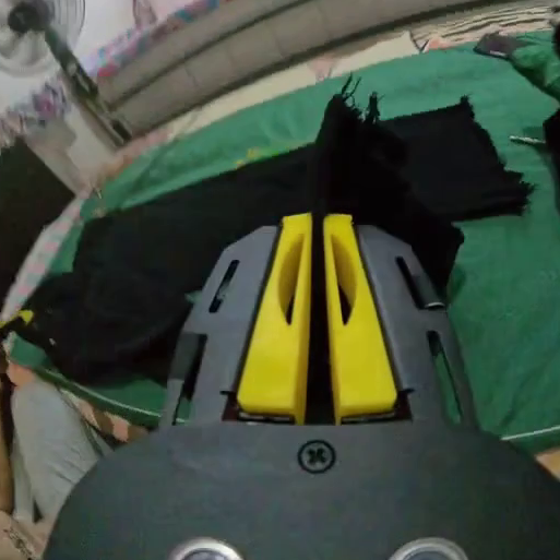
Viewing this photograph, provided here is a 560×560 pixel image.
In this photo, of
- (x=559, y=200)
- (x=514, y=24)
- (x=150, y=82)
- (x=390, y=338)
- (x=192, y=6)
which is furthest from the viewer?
(x=150, y=82)

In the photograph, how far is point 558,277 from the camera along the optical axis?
25.6 cm

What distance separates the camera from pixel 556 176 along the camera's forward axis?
29.9cm

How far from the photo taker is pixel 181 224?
26.13 inches

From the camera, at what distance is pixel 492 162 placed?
36.1cm

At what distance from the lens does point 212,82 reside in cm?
137.0

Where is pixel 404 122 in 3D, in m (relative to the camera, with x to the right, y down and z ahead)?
(0.229, -0.289, 0.487)

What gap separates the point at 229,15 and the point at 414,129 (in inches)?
46.92

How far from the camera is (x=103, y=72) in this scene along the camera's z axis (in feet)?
4.301

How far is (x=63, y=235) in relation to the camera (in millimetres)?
1135

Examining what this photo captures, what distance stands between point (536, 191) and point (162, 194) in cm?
85.9

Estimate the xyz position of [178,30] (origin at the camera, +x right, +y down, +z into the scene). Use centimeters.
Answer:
(-54.2, -115.1, 112.0)

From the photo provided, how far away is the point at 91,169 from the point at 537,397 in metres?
2.033

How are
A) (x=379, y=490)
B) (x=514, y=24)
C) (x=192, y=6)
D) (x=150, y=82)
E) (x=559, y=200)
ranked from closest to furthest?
(x=379, y=490) → (x=559, y=200) → (x=514, y=24) → (x=192, y=6) → (x=150, y=82)

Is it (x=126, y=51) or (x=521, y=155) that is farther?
(x=126, y=51)

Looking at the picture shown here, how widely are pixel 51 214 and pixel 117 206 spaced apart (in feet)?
2.115

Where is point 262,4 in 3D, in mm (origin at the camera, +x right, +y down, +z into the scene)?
(-125, -1180, 995)

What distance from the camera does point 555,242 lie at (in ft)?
0.894

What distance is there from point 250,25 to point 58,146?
3.931 feet

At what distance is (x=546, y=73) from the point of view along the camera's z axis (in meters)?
0.226

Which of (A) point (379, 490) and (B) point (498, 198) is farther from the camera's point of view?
(B) point (498, 198)

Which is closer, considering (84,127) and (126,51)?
(126,51)

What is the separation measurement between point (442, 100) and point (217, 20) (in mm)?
1202
